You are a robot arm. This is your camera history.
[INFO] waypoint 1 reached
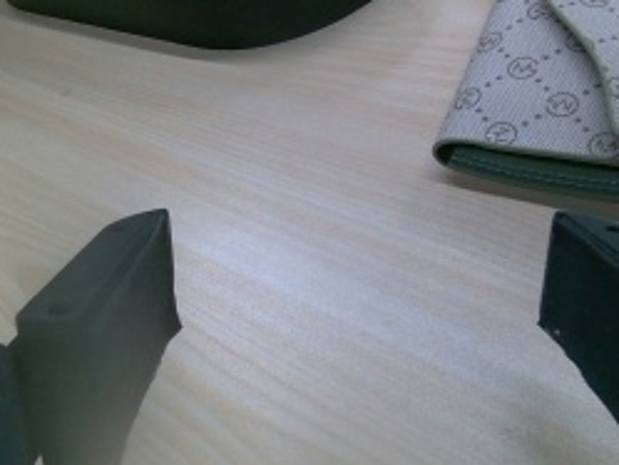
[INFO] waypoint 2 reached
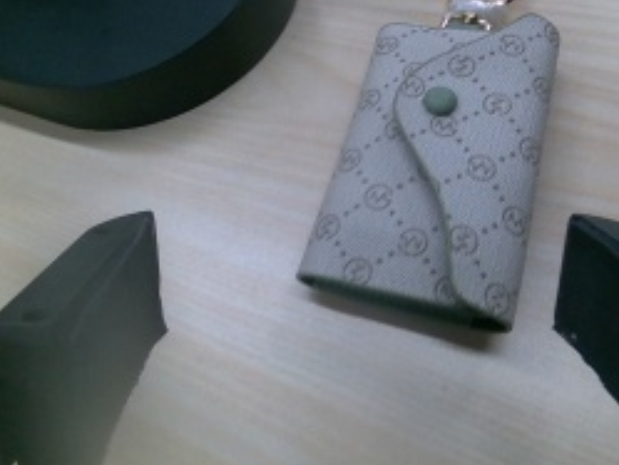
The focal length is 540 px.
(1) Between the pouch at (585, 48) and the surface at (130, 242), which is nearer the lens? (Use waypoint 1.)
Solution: surface at (130, 242)
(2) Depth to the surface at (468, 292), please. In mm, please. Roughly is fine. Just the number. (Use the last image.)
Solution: 144
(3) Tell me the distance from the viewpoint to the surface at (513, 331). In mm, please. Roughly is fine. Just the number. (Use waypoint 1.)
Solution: 144
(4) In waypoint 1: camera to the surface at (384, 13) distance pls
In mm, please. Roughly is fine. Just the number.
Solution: 222
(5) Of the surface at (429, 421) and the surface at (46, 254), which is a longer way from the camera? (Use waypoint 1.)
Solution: surface at (46, 254)
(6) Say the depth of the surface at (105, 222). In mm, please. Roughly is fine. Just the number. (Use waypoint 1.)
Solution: 206
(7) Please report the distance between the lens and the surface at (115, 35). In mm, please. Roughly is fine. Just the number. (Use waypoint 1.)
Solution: 271
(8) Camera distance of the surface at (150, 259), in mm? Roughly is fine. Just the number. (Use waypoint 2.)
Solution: 92
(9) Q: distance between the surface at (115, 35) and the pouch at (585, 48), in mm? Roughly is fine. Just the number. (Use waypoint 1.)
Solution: 219
